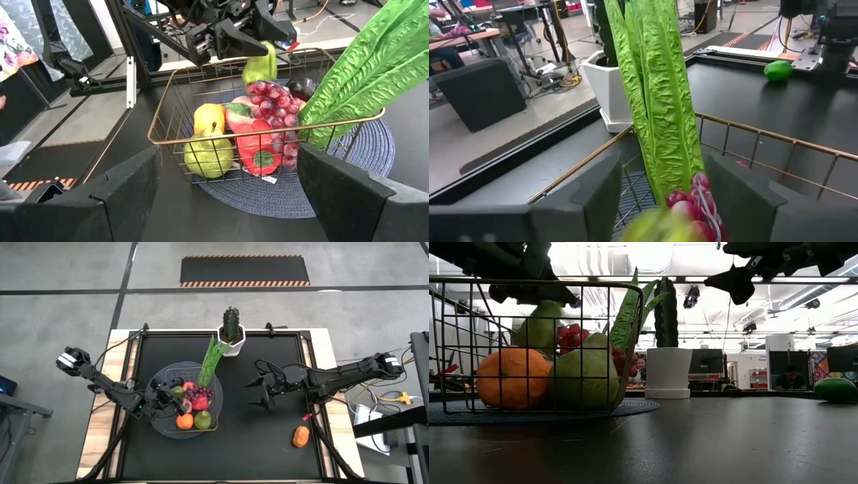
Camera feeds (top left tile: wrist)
**Along the approach direction, how far must the gripper still advance to reach the red pepper at (x=258, y=154)?**
~182 mm

**How far forward must the end effector still travel before its fingertips draw level with the small green pear at (x=260, y=65)?**
~238 mm

**Please estimate how far the yellowish fruit at (x=209, y=119) lies ahead of the gripper tips along its pointing axis.**
~220 mm

**Which way to the red pepper at (x=258, y=154) from the tool tip, left or right?**
right

**which direction should the robot hand go, and how much, to face the small green pear at (x=260, y=65) straight on**
right: 61 mm, up: 17 mm

